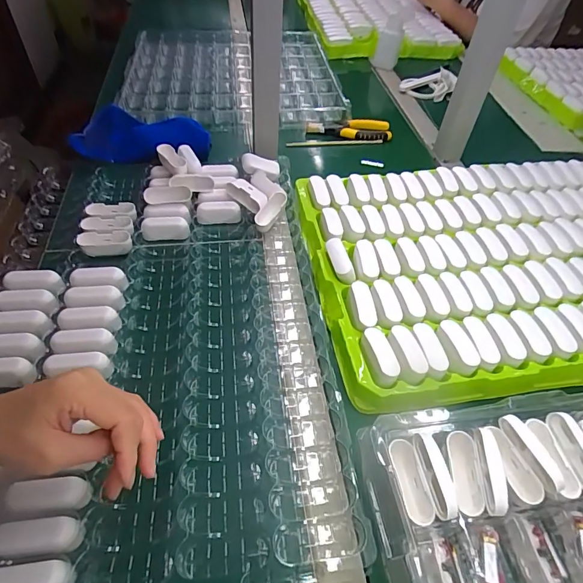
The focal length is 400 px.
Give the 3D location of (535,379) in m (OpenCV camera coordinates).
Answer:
(0.270, 0.097, 0.446)

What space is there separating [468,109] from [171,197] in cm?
51.3

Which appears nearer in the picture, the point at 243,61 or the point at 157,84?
the point at 157,84

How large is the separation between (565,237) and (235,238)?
0.469m

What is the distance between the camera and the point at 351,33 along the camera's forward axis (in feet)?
3.718

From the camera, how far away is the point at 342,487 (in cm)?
37.2

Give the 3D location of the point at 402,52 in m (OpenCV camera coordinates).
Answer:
(0.294, -0.630, 1.065)

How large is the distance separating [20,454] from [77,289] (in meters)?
0.248

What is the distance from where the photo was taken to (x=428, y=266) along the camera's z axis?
53.6 cm

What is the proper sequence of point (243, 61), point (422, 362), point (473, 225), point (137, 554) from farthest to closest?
point (243, 61) → point (473, 225) → point (422, 362) → point (137, 554)

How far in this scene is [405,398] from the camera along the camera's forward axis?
0.420m

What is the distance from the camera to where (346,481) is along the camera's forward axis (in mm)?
369

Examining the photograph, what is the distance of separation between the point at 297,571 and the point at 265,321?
25.0 centimetres

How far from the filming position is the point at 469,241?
1.870 feet

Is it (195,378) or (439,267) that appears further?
(439,267)

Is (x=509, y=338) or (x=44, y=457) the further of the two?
(x=509, y=338)

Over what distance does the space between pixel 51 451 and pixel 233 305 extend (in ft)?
0.889

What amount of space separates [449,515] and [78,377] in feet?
0.966

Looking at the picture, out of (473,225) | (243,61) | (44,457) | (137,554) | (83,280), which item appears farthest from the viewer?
(243,61)

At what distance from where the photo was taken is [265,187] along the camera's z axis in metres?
0.612

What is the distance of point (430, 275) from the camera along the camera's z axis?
52.4cm

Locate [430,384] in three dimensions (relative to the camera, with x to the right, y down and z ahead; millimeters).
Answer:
(146, 98, 427)

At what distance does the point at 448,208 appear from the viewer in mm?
612
